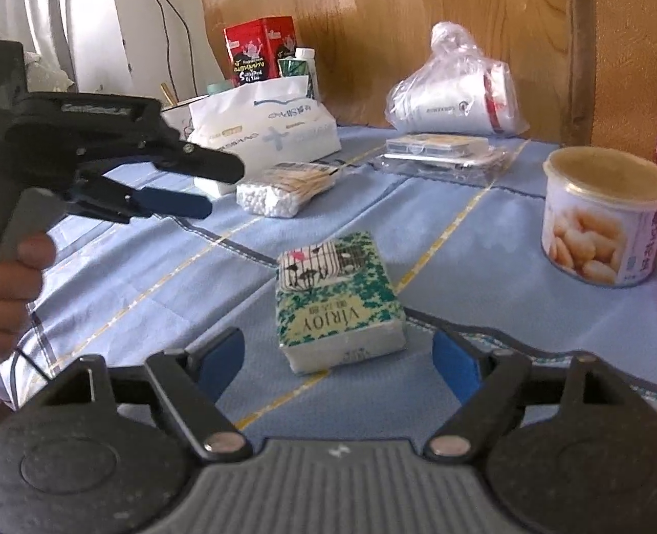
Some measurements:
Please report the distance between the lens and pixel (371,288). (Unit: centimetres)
17.5
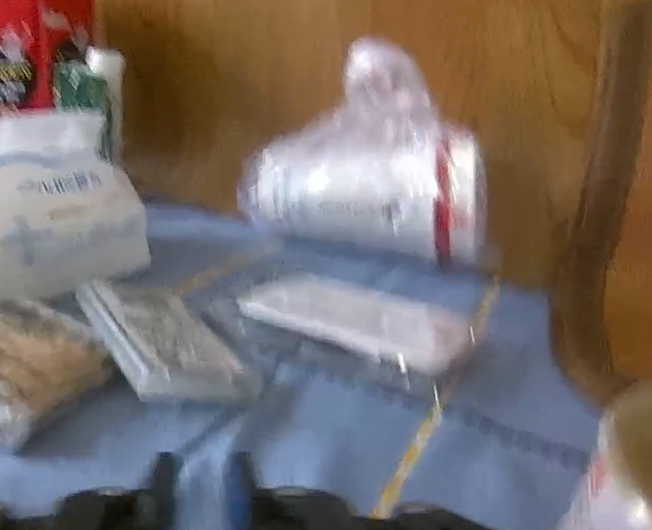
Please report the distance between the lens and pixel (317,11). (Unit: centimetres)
44.2
